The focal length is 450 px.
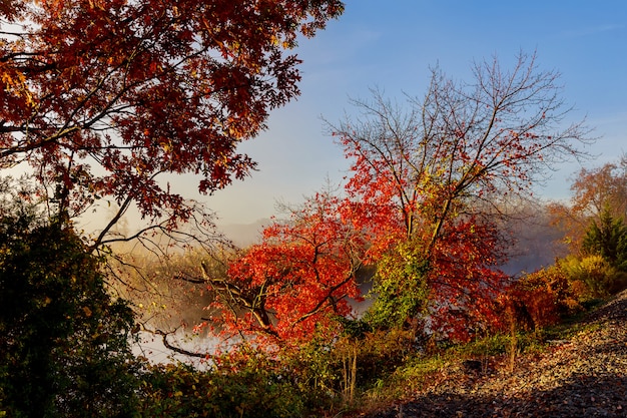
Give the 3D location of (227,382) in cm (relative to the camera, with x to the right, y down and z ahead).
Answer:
(-111, 225, 580)

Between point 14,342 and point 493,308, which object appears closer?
point 14,342

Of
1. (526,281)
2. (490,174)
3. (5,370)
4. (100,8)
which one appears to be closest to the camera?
(5,370)

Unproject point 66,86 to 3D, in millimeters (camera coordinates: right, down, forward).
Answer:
(-3063, -1516, 5551)

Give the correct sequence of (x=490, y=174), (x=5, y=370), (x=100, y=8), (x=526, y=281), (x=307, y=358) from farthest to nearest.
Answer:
(x=526, y=281) > (x=490, y=174) > (x=307, y=358) > (x=100, y=8) > (x=5, y=370)

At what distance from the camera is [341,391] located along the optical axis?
756cm

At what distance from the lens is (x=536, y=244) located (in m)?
51.6

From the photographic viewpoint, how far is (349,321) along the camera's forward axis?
32.8 feet

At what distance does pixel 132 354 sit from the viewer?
4.47 m

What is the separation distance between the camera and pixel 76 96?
244 inches

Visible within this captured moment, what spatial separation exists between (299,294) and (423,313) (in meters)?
3.08

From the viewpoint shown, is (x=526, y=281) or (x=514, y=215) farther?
(x=526, y=281)

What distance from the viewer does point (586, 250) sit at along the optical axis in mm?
18156

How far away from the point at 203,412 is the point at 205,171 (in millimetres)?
2868

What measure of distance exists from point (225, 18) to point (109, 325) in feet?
12.0

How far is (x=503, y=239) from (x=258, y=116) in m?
7.49

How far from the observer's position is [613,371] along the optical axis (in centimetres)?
603

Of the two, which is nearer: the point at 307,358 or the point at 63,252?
the point at 63,252

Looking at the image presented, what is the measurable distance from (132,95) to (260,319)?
717 cm

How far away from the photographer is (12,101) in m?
5.25

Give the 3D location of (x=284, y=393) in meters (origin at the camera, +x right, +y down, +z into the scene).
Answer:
(-0.38, 2.48, 6.01)

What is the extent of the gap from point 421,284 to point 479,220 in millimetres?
2302

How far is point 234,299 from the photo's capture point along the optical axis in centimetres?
1120
